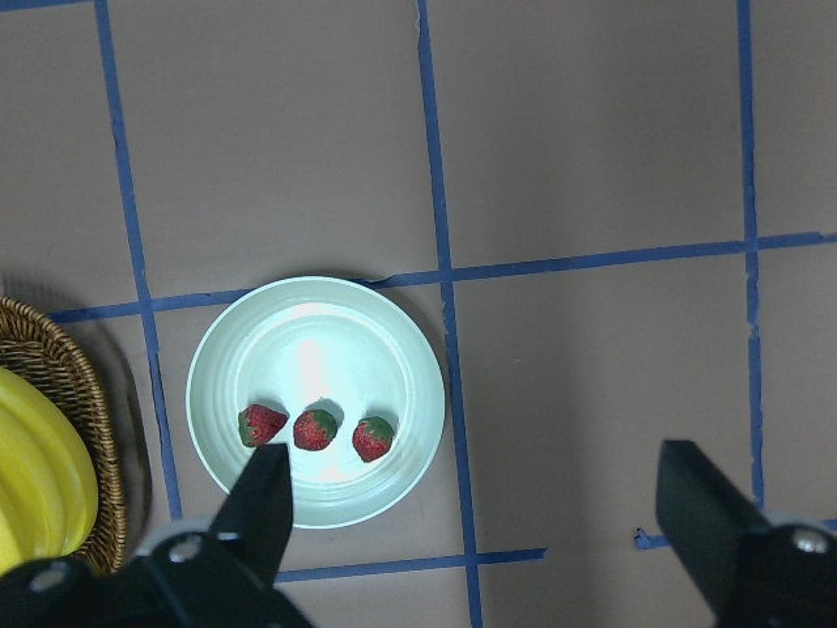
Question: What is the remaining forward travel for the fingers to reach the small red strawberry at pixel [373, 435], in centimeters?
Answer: Roughly 28.4 cm.

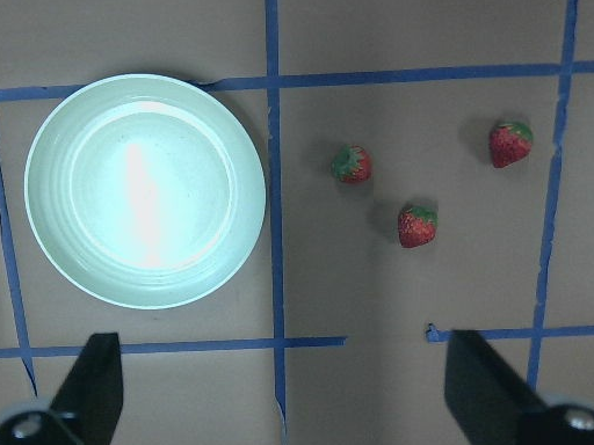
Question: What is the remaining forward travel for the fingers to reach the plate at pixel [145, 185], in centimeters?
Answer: Roughly 30.6 cm.

